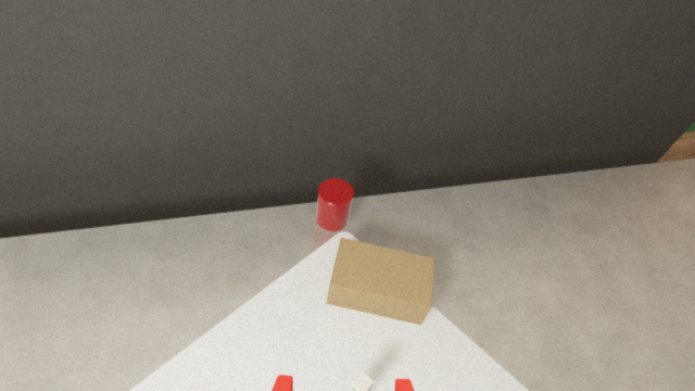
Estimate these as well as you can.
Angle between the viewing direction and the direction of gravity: 41°
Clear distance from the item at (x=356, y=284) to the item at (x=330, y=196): 49 mm
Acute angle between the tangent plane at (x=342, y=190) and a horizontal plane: 0°
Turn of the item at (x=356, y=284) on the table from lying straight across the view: 11°
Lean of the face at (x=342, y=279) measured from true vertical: 90°
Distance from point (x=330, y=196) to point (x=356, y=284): 145 mm
